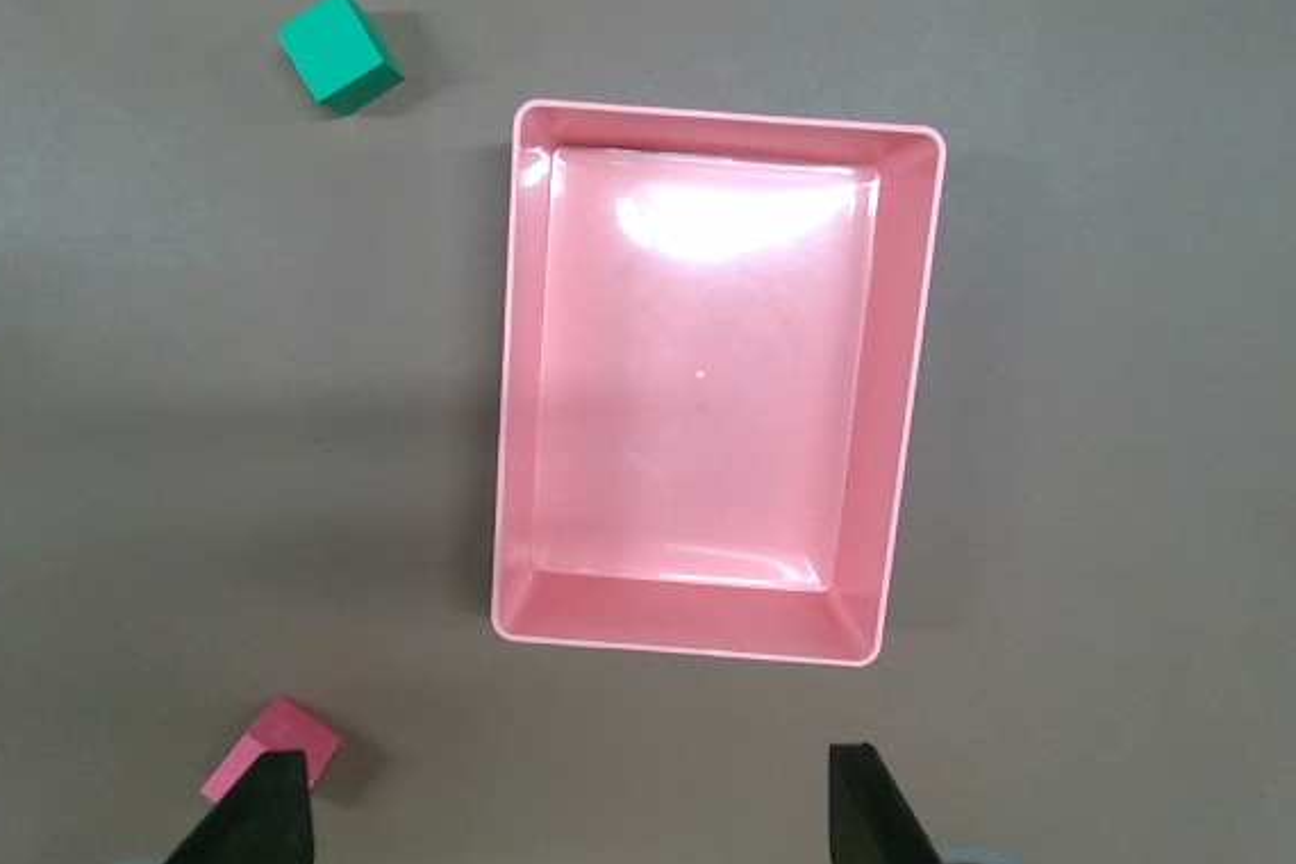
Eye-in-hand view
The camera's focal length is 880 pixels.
Where the green cube at (342, 57) currently is, that's where the pink plastic bin at (717, 285) should go; what's the move in the camera's left/right, up/down and forward/back directions?
1: 23.6 cm left, 12.9 cm up, 6.4 cm back
2: 23.6 cm right, 12.9 cm down, 6.4 cm back
3: 23.6 cm right, 12.9 cm up, 6.4 cm back
4: 23.6 cm left, 12.9 cm down, 6.4 cm back
Answer: 1
Is the green cube at (342, 57) too wide for fingers limited to a 10 cm opening?
1: No
2: Yes
Answer: 1
